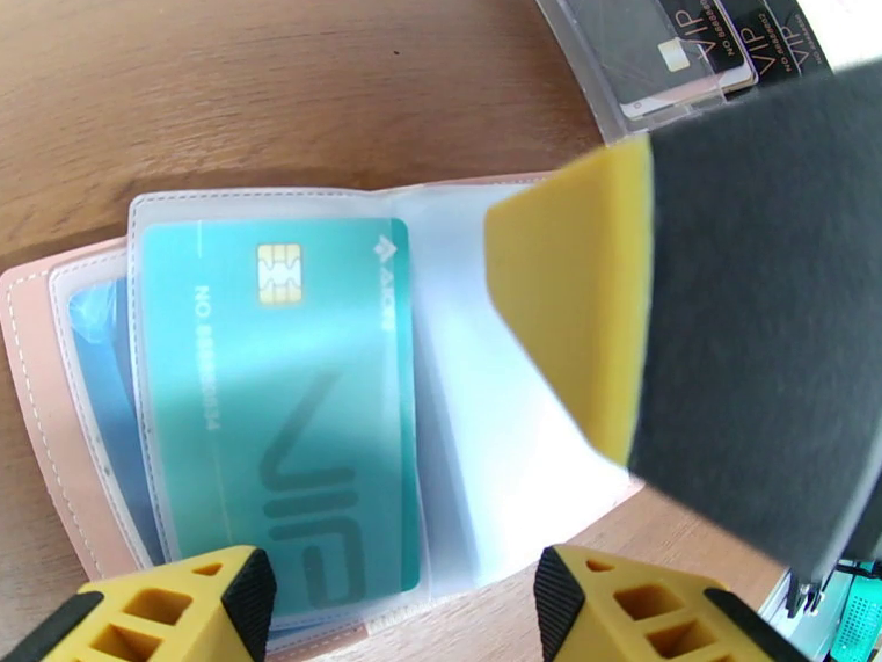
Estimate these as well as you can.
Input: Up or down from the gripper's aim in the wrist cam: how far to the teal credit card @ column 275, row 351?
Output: up by 3.8 cm
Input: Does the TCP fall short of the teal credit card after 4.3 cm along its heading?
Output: nope
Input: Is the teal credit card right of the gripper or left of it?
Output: left
